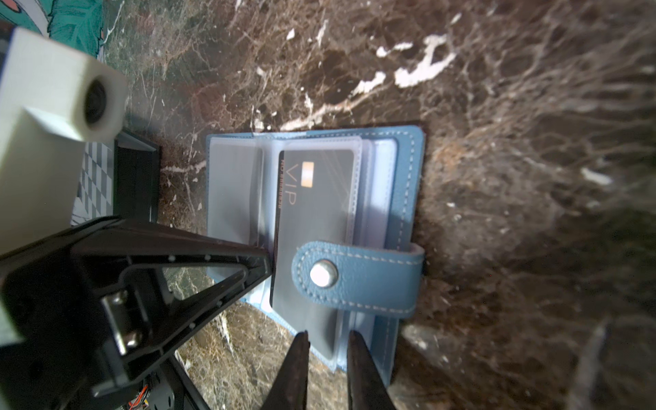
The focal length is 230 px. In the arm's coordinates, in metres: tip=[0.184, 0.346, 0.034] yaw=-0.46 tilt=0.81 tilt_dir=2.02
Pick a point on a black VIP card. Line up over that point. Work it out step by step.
Black VIP card: pixel (320, 199)
Going straight down, the gripper lands at: (336, 335)
Offset right in the image ≈ -0.008 m
Offset up in the image ≈ 0.056 m
Image right, in the arm's axes = (cos(yaw), sin(yaw)) = (cos(-0.46), sin(-0.46)) = (0.896, -0.444)
Image up, in the arm's axes = (-sin(yaw), cos(yaw)) = (0.444, 0.896)
Move = offset right * image right + offset up * image up = -0.008 * (0.896, -0.444) + 0.056 * (0.444, 0.896) = (0.018, 0.054) m
Target = tip + move = (0.184, 0.346) + (0.018, 0.054) = (0.202, 0.400) m
Length of the move = sqrt(0.018^2 + 0.054^2) = 0.057 m
Lined up before moving (within 0.02 m)? 0.057 >= 0.02, so no
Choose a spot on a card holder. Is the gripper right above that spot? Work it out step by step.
Card holder: pixel (409, 178)
Going straight down, the gripper lands at: (336, 335)
Offset right in the image ≈ 0.031 m
Offset up in the image ≈ 0.062 m
Image right, in the arm's axes = (cos(yaw), sin(yaw)) = (cos(-0.46), sin(-0.46)) = (0.896, -0.444)
Image up, in the arm's axes = (-sin(yaw), cos(yaw)) = (0.444, 0.896)
Move = offset right * image right + offset up * image up = 0.031 * (0.896, -0.444) + 0.062 * (0.444, 0.896) = (0.055, 0.042) m
Target = tip + move = (0.184, 0.346) + (0.055, 0.042) = (0.239, 0.388) m
Length of the move = sqrt(0.055^2 + 0.042^2) = 0.069 m
Lined up (within 0.02 m)? 0.069 >= 0.02, so no
